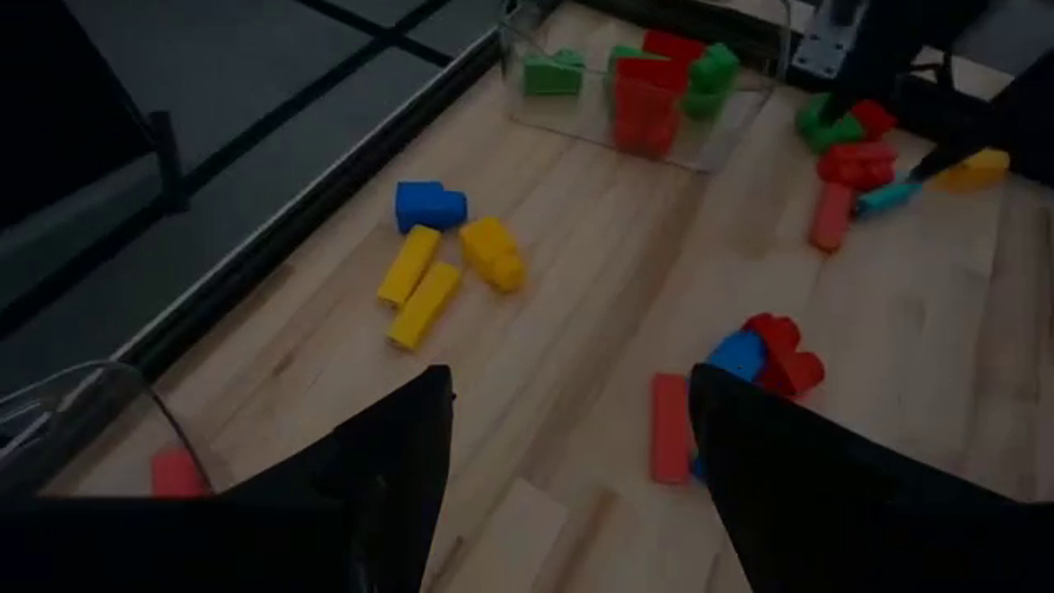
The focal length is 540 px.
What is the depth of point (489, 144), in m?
0.522
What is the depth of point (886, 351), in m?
0.429
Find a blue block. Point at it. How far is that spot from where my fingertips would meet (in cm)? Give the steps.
Where the fingertips would meet: pixel (580, 394), depth ~ 11.0 cm
Blue block: pixel (736, 354), depth ~ 38.0 cm
Ahead = object depth - fingertip depth = 38.0 - 11.0 = 27.0 cm
Right of the fingertips ~ 13.7 cm
Down from the fingertips ~ 1.9 cm
Distance = sqrt(ahead**2 + right**2 + down**2) = sqrt(27.0**2 + 13.7**2 + 1.9**2) = 30.3 cm
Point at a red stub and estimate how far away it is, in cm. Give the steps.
Pixel: (177, 483)
Opposite edges: (152, 472), (196, 472)
Apparent size = 196 - 152 = 44 px
Real size ~ 2.6 cm
Depth = focal length * real size / apparent size = 540 * 2.6 / 44 = 31.9 cm
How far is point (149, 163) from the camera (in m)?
1.575
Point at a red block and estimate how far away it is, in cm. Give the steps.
Pixel: (671, 435)
Opposite edges: (670, 374), (670, 483)
Apparent size = 483 - 374 = 109 px
Real size ~ 7.6 cm
Depth = focal length * real size / apparent size = 540 * 7.6 / 109 = 37.7 cm
